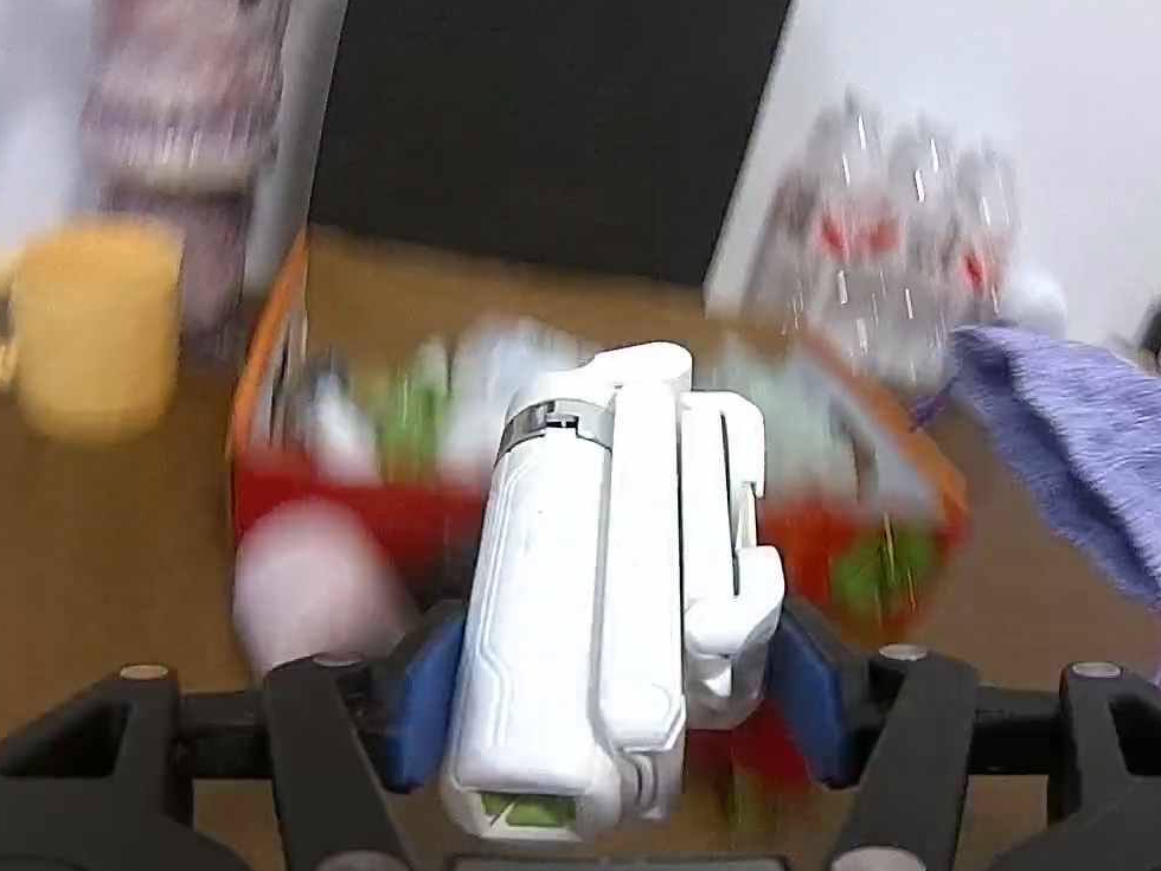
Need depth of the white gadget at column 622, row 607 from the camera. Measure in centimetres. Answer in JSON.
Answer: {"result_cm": 13.6}
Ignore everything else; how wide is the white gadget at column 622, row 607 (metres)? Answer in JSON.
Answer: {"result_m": 0.050}
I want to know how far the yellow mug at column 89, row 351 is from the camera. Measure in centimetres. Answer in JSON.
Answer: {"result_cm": 36.4}
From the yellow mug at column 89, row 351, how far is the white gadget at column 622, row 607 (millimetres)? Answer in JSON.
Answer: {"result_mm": 344}
